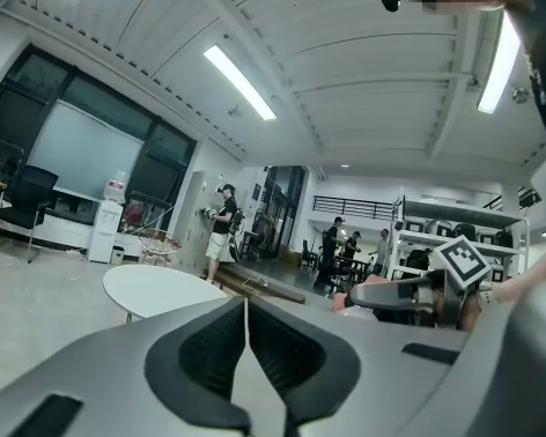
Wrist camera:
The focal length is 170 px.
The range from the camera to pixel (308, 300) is 2876 mm.
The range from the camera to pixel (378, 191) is 5488 mm.
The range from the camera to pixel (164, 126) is 2640 mm.
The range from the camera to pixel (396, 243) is 1907 mm.
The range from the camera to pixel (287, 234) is 5817 mm.
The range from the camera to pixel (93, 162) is 1734 mm.
